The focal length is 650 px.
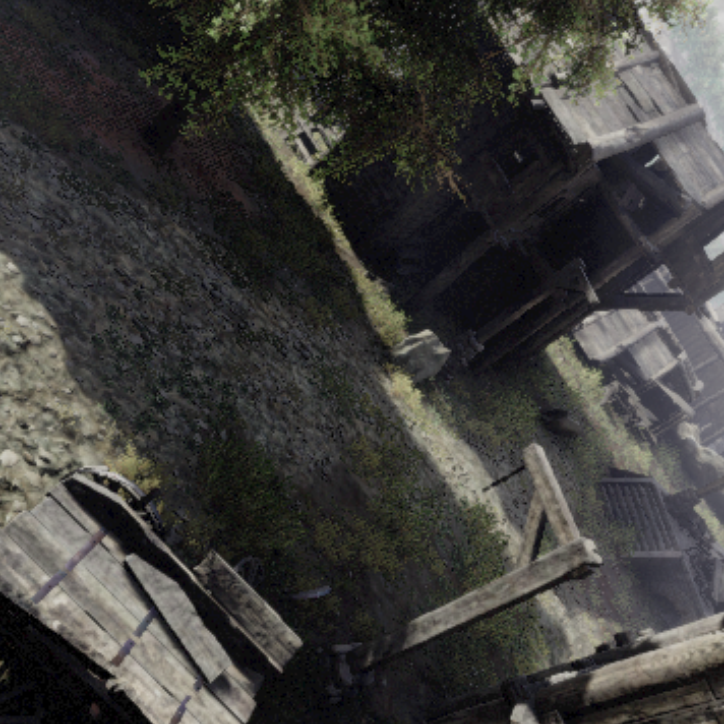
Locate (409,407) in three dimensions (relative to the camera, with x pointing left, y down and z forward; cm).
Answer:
(-126, 124, 1633)

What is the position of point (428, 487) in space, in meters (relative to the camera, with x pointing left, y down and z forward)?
(-1.56, 2.92, 14.57)

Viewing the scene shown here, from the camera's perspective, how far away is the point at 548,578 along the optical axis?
21.5ft

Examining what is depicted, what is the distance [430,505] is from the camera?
1415 cm

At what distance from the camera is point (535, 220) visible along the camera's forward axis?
19396mm

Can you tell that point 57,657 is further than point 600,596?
No

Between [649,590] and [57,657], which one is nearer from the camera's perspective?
[57,657]

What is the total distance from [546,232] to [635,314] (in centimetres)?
1858

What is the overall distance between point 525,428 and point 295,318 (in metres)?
10.9

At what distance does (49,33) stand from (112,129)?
2062 millimetres

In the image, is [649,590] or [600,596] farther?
[649,590]

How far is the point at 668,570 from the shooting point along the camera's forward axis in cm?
2273

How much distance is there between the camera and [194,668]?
6367 mm

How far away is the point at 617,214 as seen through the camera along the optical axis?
63.2ft

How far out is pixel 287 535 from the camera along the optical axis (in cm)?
998

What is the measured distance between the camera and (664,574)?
896 inches

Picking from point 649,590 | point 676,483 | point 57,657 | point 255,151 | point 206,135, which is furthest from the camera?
point 676,483

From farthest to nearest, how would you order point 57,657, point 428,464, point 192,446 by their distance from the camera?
point 428,464 > point 192,446 > point 57,657

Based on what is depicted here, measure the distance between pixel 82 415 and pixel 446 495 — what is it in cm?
888

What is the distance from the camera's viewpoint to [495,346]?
70.1ft

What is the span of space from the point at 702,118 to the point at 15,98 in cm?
1853

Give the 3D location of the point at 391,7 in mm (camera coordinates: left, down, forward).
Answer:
(-557, -5774, 11602)

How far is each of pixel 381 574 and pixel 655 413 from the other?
31684 millimetres
